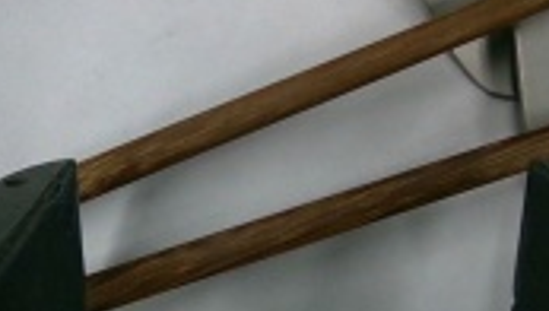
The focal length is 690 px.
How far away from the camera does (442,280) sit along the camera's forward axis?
12.5cm

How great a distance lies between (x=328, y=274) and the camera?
124mm

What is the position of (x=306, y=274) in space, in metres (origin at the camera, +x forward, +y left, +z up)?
(0.124, -0.006, -0.021)

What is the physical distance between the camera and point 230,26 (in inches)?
4.98

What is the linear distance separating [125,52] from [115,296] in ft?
0.145

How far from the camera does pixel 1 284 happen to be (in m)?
0.068

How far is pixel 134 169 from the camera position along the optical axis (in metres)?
0.120

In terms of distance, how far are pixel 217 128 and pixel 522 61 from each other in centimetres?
5.4

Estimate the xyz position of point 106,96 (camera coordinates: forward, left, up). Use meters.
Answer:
(0.124, 0.031, 0.011)

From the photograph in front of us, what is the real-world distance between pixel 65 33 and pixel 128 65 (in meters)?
0.013

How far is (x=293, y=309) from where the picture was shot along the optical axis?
0.404ft

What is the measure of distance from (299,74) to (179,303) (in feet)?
0.151

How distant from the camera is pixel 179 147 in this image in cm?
12.0

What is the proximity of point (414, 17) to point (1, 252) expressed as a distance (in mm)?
87

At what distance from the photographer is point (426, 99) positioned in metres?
0.127

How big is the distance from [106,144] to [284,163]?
1.28 inches

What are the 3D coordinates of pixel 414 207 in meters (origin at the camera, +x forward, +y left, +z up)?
(0.125, -0.025, -0.009)

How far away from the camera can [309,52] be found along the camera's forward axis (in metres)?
0.127
